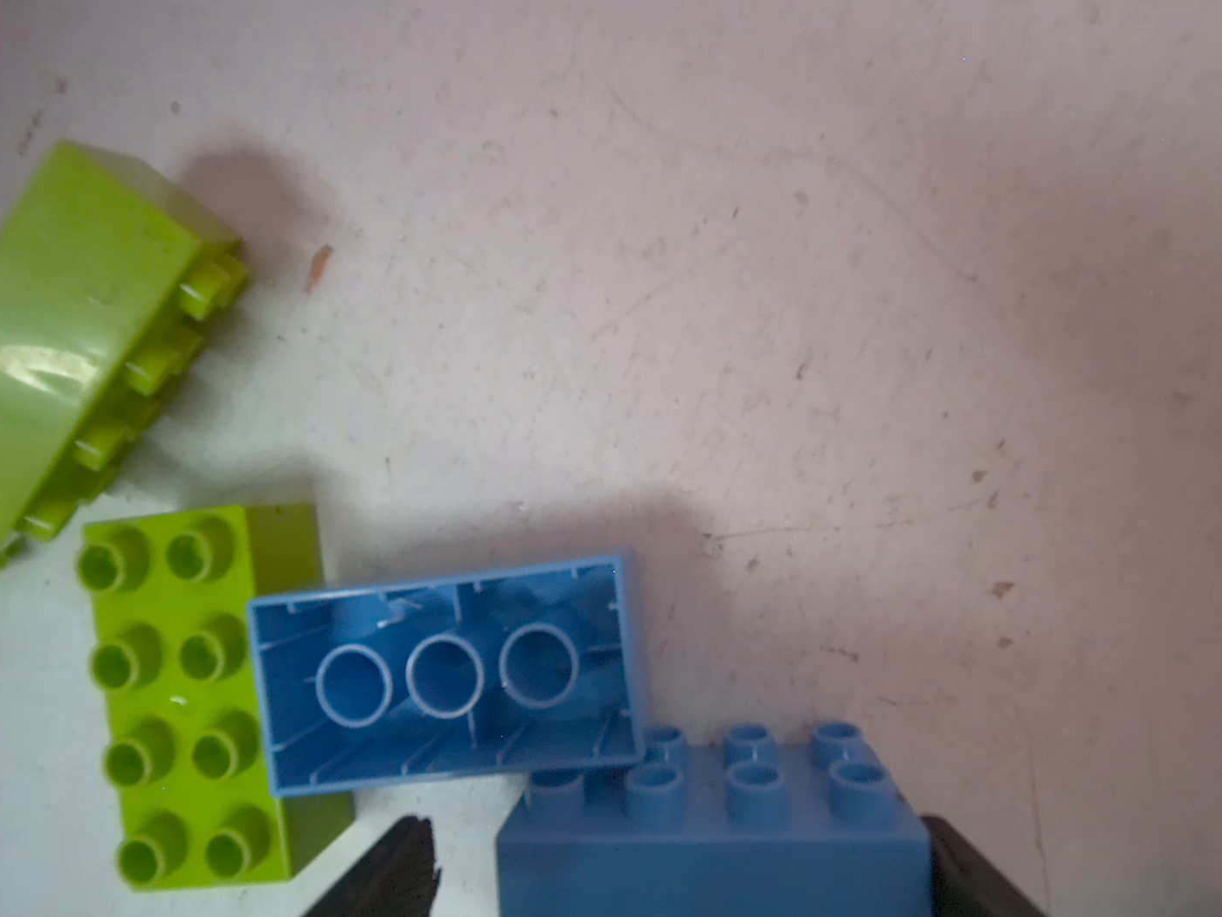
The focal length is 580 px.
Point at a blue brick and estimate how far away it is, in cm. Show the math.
Pixel: (749, 853)
Endpoints: (497, 846), (929, 846)
Apparent size = 929 - 497 = 432 px
Real size ≈ 6.3 cm
Distance = focal length × real size / apparent size = 580 × 6.3 / 432 = 8.5 cm
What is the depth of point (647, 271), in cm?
11.3
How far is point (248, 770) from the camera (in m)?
0.103
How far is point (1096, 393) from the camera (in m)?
0.108
